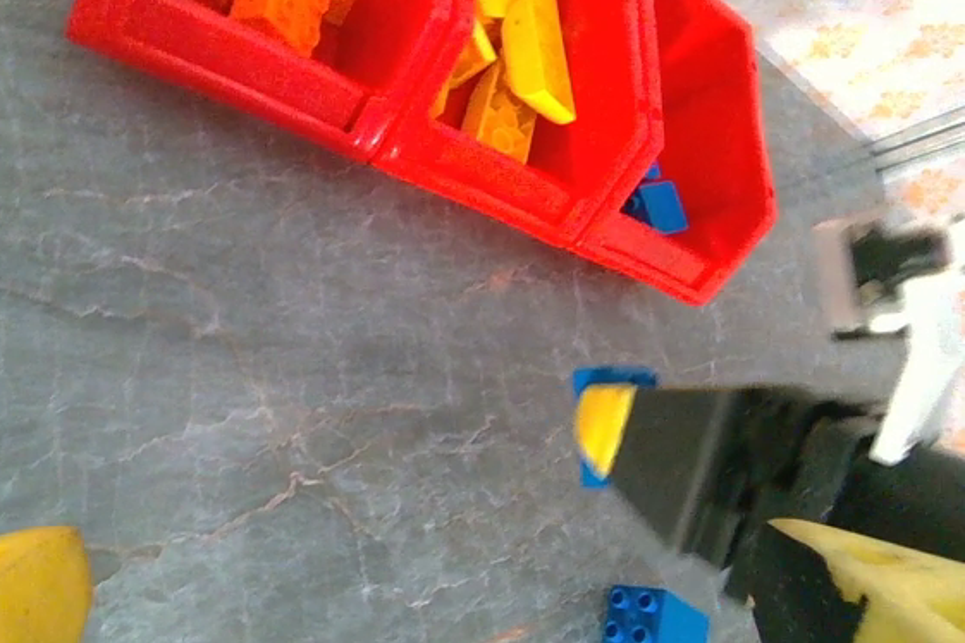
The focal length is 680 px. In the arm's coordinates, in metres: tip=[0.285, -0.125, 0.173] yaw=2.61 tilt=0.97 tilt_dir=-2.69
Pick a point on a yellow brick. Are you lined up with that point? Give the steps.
Yellow brick: at (535, 55)
Where the gripper would land, going straight down: (104, 539)
Offset right in the image ≈ 0.160 m
Offset up in the image ≈ 0.224 m
Image right, in the arm's axes = (cos(yaw), sin(yaw)) = (cos(2.61), sin(2.61)) = (-0.862, 0.507)
Image up, in the arm's axes = (-sin(yaw), cos(yaw)) = (-0.507, -0.862)
Move = offset right × image right + offset up × image up = 0.160 × (-0.862, 0.507) + 0.224 × (-0.507, -0.862) = (-0.251, -0.112) m
Target = tip + move = (0.285, -0.125) + (-0.251, -0.112) = (0.034, -0.237) m
Length of the move = √((-0.251)² + (-0.112)²) = 0.275 m
Lined up (within 0.02 m)? 0.275 ≥ 0.02, so no
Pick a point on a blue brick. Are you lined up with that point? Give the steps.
Blue brick: at (652, 631)
Where the gripper would land, going straight down: (104, 539)
Offset right in the image ≈ 0.243 m
Offset up in the image ≈ -0.046 m
Image right, in the arm's axes = (cos(yaw), sin(yaw)) = (cos(2.61), sin(2.61)) = (-0.862, 0.507)
Image up, in the arm's axes = (-sin(yaw), cos(yaw)) = (-0.507, -0.862)
Move = offset right × image right + offset up × image up = 0.243 × (-0.862, 0.507) + (-0.046) × (-0.507, -0.862) = (-0.186, 0.163) m
Target = tip + move = (0.285, -0.125) + (-0.186, 0.163) = (0.099, 0.038) m
Length of the move = √((-0.186)² + 0.163²) = 0.247 m
Lined up (within 0.02 m)? 0.247 ≥ 0.02, so no
